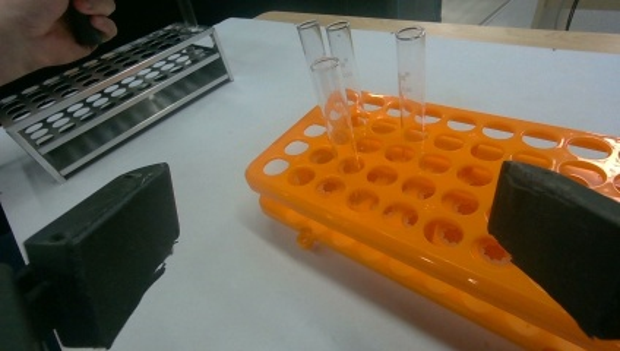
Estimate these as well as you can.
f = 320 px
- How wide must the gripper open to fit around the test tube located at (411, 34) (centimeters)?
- Maybe 1.5 centimetres.
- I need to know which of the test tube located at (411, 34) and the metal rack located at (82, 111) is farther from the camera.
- The metal rack sits farther back.
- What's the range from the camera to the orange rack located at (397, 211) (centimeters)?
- About 17.1 centimetres from the camera.
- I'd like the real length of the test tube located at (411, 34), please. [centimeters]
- Somewhere around 7.0 centimetres.
